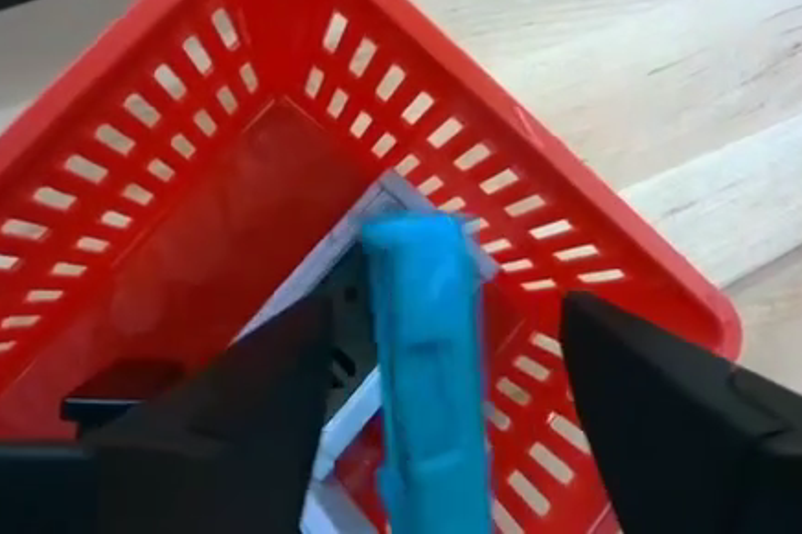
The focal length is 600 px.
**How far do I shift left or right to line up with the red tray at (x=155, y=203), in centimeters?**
Left 6.5cm.

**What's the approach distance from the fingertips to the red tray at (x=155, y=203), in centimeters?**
3.0cm.

